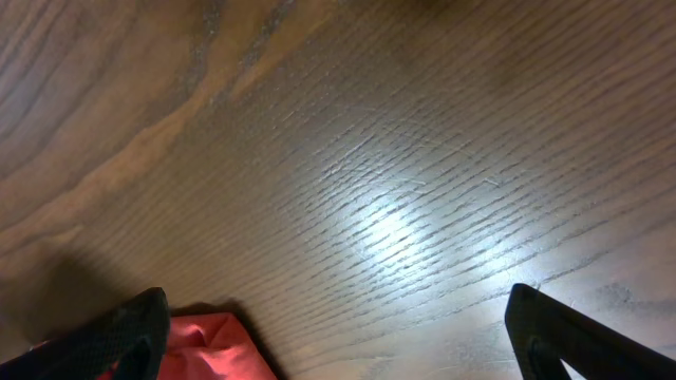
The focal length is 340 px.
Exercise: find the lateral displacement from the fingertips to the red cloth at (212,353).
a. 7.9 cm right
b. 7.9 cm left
b
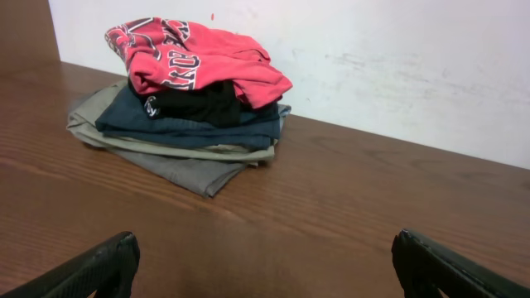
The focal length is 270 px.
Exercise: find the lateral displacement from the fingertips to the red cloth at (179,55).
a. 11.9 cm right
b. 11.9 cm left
b
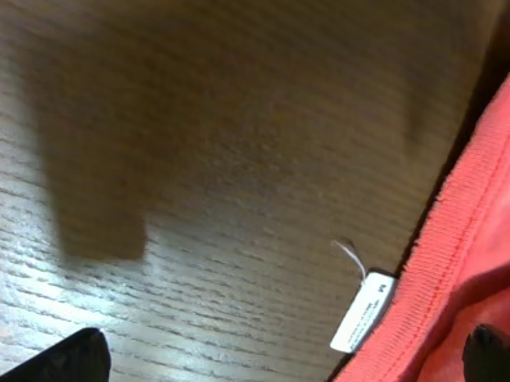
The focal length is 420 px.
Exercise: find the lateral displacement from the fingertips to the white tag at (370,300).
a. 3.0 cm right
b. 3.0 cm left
a
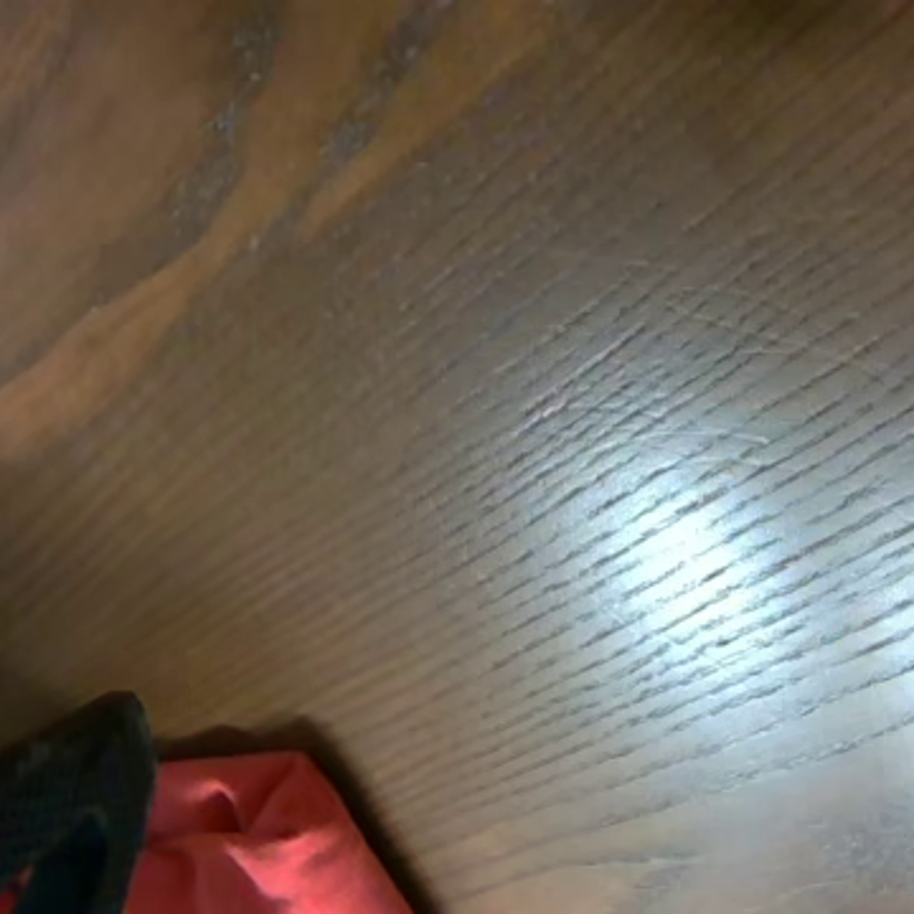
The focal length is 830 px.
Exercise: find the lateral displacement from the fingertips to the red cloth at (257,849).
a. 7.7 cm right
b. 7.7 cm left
b
